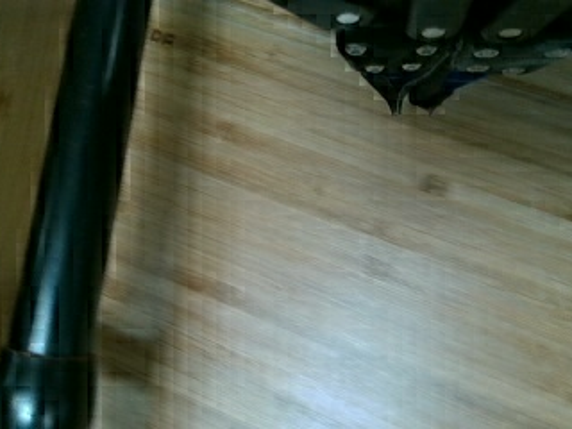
By my estimate, the handle near (68, 233) is 6.1 inches from the camera.
By my estimate, pixel (395, 299) is 7.8 inches from the camera.
By my estimate, pixel (333, 133) is 8.3 inches from the camera.
By my estimate, pixel (471, 206) is 7.8 inches from the camera.
By my estimate, pixel (185, 70) is 8.9 inches from the camera.
By my estimate, pixel (378, 174) is 8.1 inches from the camera.
The z-distance from the camera to pixel (469, 202) is 7.8 inches.
